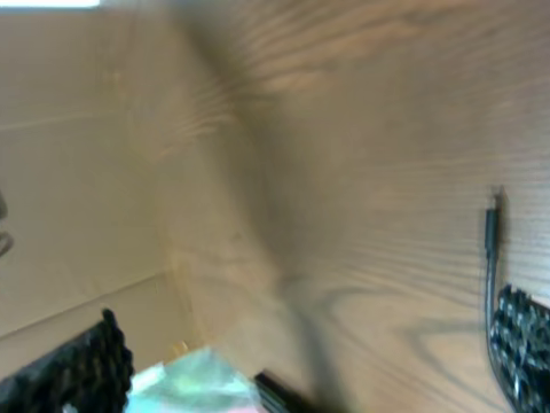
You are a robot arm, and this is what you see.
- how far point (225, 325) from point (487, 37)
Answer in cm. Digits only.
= 64.6
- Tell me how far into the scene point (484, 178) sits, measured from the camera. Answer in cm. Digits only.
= 20.2
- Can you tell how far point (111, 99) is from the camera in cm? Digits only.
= 83.3
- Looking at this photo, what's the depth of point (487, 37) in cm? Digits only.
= 17.9
